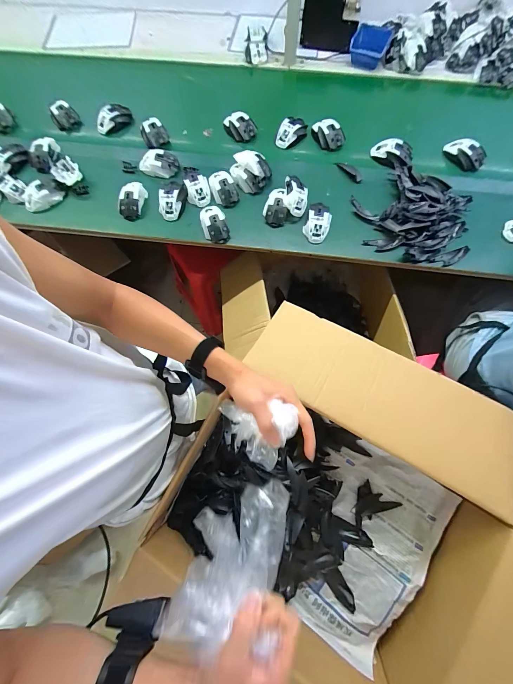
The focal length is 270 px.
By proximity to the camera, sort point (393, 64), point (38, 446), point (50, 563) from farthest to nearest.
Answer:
point (50, 563)
point (393, 64)
point (38, 446)

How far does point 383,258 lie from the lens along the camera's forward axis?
0.741 m

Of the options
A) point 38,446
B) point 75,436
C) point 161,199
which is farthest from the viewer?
point 161,199

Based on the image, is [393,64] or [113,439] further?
[393,64]

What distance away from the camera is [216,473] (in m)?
0.545

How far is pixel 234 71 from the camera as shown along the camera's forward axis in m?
0.972

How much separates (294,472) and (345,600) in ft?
0.832

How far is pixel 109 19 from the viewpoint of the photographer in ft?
3.430

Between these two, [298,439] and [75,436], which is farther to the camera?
[298,439]

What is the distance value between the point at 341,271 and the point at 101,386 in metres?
0.878

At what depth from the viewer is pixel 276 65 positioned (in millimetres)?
971

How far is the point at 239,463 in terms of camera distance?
1.754 feet

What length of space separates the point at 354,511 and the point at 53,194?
43.01 inches

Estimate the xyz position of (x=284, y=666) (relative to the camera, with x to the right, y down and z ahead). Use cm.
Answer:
(2.7, 30.5, 25.8)

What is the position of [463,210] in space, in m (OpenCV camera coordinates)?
(0.562, -0.359, 0.747)

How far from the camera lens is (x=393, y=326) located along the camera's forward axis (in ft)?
2.594

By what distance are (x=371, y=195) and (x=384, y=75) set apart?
55.0 cm

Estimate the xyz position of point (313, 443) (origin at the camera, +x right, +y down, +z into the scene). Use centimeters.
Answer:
(7.4, 13.0, 35.3)

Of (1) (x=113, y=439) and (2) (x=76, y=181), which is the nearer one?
(1) (x=113, y=439)

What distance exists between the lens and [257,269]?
3.252 ft

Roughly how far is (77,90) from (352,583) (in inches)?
60.03

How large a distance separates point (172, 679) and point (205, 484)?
27.2cm

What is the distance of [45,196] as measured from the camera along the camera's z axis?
0.766 m
